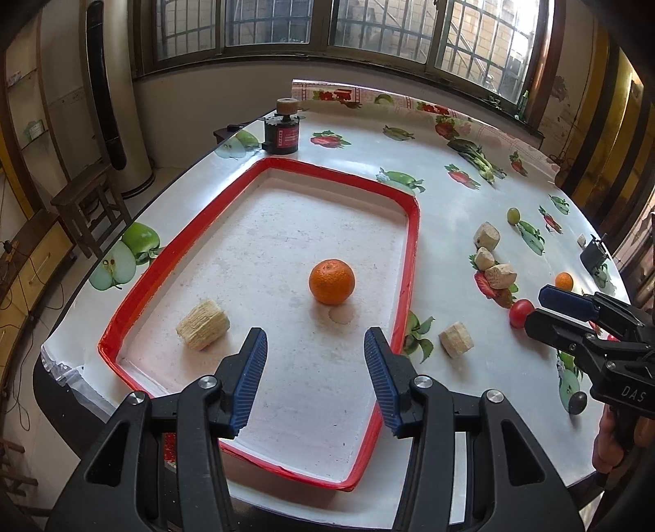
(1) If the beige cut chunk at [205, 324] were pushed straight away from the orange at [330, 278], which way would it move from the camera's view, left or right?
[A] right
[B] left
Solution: [B] left
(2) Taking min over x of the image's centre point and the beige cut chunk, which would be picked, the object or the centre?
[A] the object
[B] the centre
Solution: [A] the object
